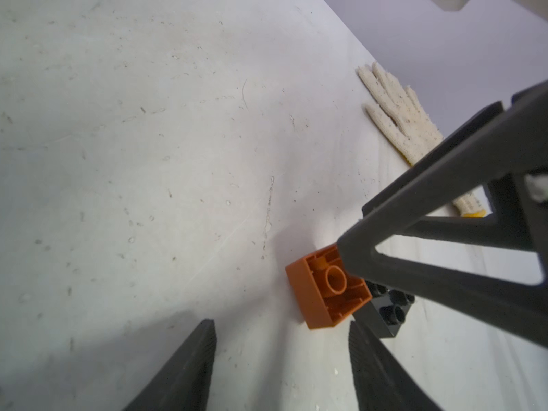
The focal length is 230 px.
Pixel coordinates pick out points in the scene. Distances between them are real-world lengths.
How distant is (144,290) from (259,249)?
0.183 ft

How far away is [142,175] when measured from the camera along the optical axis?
118 mm

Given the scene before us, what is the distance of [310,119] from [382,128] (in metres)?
0.10

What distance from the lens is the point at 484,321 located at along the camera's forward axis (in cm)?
6.7

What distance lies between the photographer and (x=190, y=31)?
181 mm

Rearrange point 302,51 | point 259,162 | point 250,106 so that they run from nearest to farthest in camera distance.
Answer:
point 259,162 → point 250,106 → point 302,51

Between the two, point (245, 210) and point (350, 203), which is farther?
point (350, 203)

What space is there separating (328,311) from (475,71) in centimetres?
46.4

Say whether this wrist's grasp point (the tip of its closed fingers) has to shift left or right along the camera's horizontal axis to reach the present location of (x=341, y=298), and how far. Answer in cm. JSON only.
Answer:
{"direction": "right", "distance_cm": 3.1}

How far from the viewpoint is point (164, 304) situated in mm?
99

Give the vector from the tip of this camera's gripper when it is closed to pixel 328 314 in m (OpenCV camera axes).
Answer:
(0.021, -0.001, 0.013)

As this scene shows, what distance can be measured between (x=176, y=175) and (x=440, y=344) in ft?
0.68

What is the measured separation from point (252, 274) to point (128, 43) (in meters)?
0.15

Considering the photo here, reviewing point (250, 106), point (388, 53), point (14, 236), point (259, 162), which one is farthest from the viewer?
point (388, 53)

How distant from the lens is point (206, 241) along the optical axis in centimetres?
11.8

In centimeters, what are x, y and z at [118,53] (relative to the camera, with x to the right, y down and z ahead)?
(-9.3, -8.5, 14.2)

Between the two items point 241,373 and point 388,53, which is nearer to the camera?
point 241,373

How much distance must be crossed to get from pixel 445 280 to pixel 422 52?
1.517 feet

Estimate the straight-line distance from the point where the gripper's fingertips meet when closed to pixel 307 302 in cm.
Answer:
2.7

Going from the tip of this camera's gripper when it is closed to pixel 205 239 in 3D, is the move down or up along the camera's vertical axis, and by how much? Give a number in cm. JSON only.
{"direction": "up", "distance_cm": 3.3}

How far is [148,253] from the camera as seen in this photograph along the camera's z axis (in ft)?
0.34

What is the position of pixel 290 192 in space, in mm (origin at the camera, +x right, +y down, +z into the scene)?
(11, -8, 157)

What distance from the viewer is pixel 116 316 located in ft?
0.30

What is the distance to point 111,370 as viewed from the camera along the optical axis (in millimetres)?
84

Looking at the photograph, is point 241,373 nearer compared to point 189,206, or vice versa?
point 241,373

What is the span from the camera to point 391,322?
12.2 cm

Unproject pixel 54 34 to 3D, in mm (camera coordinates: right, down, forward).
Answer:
(-118, -86, 129)
